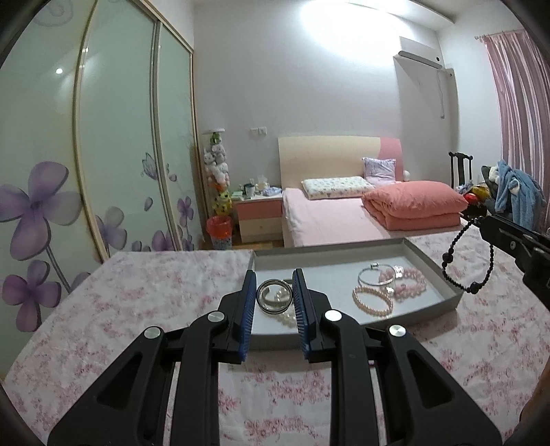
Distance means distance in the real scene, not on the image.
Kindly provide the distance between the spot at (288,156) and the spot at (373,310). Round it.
Approximately 2.1 metres.
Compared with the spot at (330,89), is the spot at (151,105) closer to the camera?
Yes
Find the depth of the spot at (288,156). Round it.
It's roughly 2.2 metres from the lens.
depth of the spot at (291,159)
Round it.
The depth is 2.2 metres.
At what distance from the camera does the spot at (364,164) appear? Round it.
It's 2.1 metres away.
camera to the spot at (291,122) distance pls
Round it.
The depth is 2.1 metres.
